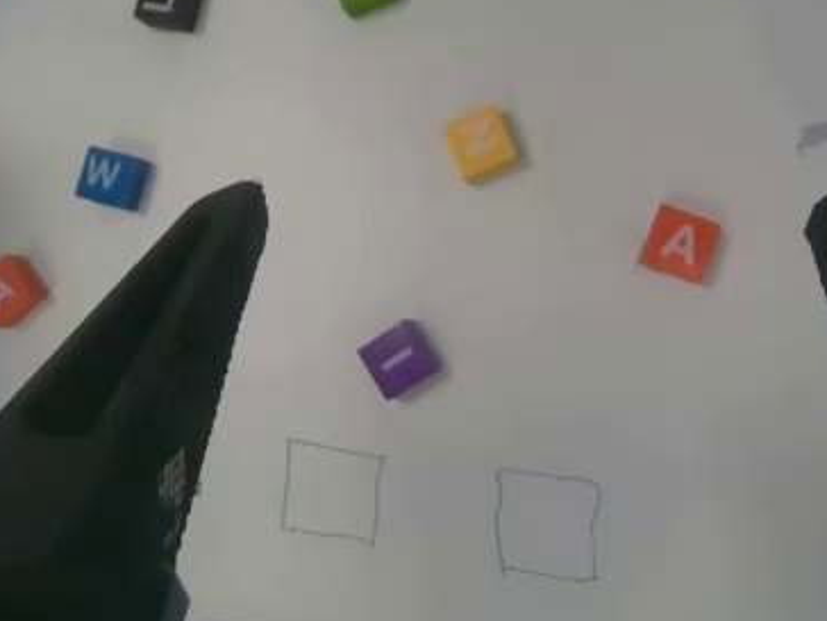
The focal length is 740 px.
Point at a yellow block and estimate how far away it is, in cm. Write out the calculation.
Pixel: (480, 144)
Opposite edges: (469, 115), (492, 172)
Size in the image = √((492 - 469)² + (172 - 115)²) = 61 px
Actual size ≈ 3.1 cm
Depth = focal length × actual size / size in the image = 740 × 3.1 / 61 = 37.6 cm
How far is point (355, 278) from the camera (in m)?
0.388
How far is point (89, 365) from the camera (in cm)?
8.5
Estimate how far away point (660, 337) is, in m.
0.361
